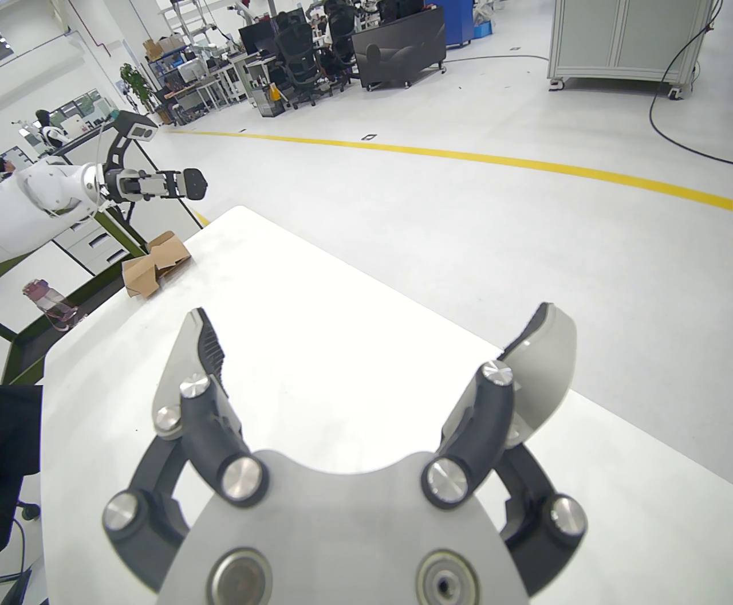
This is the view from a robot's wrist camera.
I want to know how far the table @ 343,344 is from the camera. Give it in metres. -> 0.373 m
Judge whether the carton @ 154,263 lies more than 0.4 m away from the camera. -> yep
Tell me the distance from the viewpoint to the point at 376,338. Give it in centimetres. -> 36.3 cm
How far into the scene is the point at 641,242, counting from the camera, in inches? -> 40.6 in
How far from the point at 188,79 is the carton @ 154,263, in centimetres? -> 432.4 cm
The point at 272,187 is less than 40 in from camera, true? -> nope
